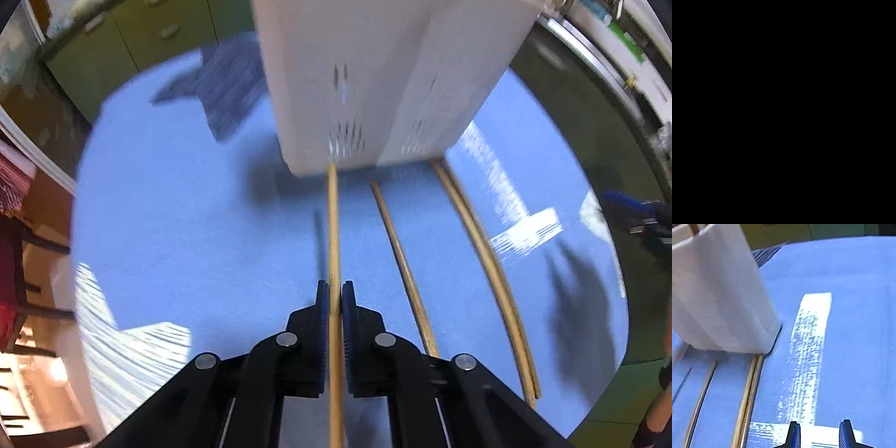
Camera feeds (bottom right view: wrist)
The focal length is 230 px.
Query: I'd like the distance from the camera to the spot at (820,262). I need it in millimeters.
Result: 357
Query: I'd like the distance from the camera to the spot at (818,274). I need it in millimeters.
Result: 337
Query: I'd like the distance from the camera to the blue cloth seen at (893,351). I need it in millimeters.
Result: 216
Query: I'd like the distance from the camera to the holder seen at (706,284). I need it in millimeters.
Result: 186
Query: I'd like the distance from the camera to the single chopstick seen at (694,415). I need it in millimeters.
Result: 247
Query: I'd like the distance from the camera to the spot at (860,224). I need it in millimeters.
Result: 1534
